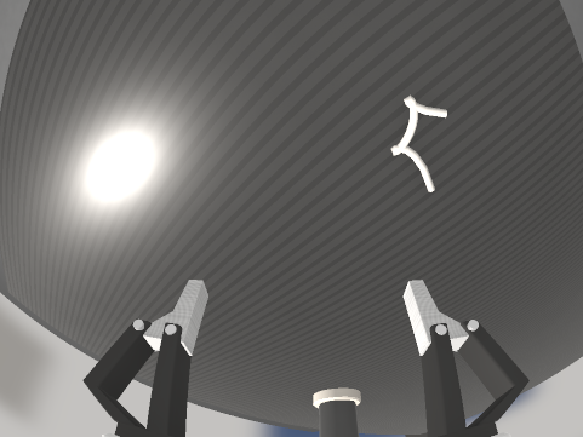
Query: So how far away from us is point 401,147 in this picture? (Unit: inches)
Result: 6.7
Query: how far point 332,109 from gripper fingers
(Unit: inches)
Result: 4.2
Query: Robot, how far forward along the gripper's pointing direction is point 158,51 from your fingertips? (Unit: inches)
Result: 3.4
